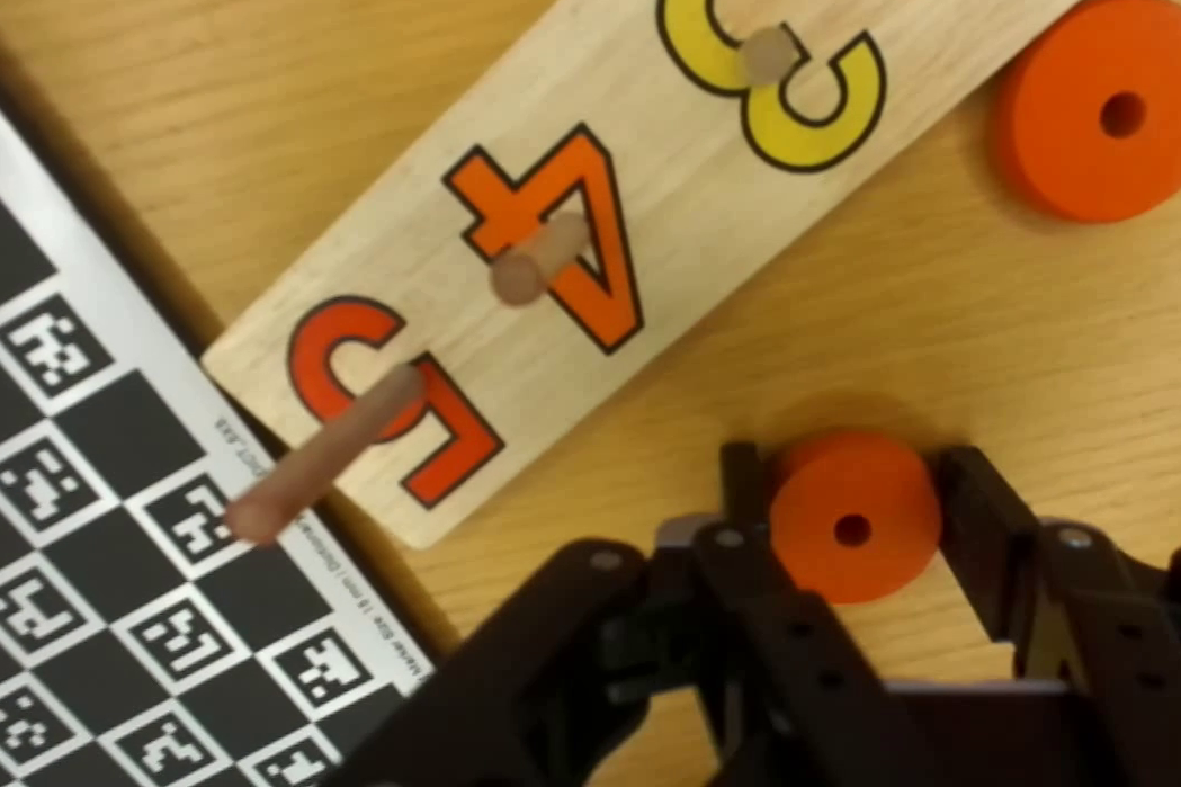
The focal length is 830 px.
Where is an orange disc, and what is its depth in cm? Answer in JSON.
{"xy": [1112, 92], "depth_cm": 13.5}
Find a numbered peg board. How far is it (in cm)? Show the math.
Pixel: (613, 126)
Opposite edges: (532, 28), (743, 280)
Size in the image = sqrt((743 - 532)^2 + (280 - 28)^2) = 329 px
Actual size: about 5.2 cm
Distance from the camera = focal length * actual size / size in the image = 830 * 5.2 / 329 = 13.1 cm
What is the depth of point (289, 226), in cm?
15.0
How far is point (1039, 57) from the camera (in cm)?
13.3
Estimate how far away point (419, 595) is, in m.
0.18
